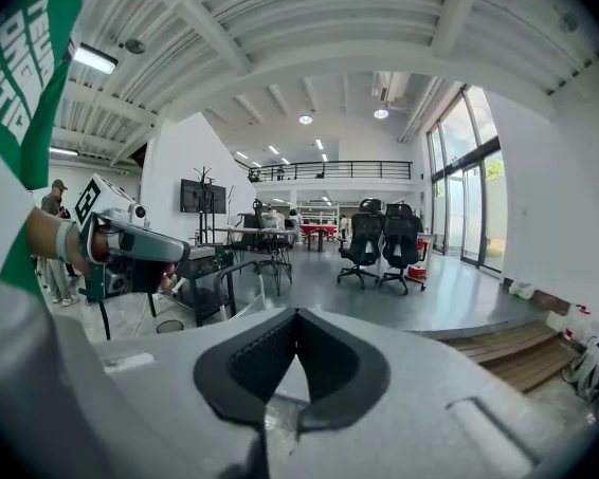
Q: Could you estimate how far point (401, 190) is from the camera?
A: 583.7 centimeters.
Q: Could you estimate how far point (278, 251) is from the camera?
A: 269.9 centimeters.
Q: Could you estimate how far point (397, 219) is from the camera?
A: 171.4 centimeters.
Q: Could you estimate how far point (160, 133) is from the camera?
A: 155.6 centimeters.
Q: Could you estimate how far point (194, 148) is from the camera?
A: 285.9 centimeters.
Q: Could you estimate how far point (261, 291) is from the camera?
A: 130.8 centimeters.
